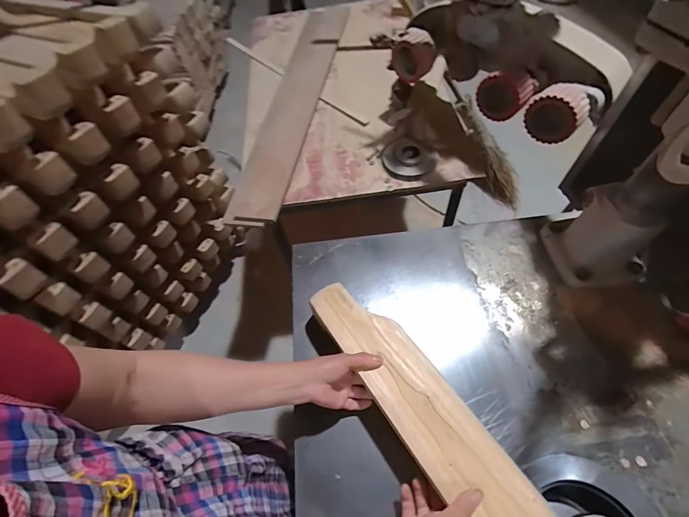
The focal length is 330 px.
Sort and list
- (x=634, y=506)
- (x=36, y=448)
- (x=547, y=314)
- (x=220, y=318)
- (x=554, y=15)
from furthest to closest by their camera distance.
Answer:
(x=220, y=318)
(x=554, y=15)
(x=547, y=314)
(x=634, y=506)
(x=36, y=448)

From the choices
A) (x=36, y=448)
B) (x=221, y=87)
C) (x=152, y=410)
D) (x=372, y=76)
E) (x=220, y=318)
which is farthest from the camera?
(x=221, y=87)

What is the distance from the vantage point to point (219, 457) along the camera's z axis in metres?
0.402

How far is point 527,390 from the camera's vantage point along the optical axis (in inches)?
20.70

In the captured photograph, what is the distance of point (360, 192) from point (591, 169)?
0.556 metres

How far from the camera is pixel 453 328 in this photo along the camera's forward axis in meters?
0.581

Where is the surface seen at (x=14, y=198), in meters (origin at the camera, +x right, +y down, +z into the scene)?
(-0.656, -0.119, 0.658)

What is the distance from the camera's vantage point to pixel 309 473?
477mm

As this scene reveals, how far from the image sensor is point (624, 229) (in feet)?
1.687

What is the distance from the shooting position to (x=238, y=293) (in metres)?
1.547

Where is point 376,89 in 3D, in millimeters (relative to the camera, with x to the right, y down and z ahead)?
(116, -620, 1216)

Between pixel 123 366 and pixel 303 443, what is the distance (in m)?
0.277

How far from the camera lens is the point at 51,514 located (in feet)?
0.505

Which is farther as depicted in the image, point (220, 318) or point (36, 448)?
point (220, 318)

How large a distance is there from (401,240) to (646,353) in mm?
442

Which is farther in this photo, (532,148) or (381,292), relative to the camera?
(532,148)

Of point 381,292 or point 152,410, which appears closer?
point 152,410

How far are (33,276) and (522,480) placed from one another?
38.52 inches

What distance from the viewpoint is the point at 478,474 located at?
15.81 inches

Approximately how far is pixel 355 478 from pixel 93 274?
33.67 inches

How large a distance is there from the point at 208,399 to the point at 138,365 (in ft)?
0.293

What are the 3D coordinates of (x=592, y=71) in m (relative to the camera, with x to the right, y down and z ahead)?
(0.562, -0.425, 0.751)

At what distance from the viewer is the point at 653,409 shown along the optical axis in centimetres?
49.5
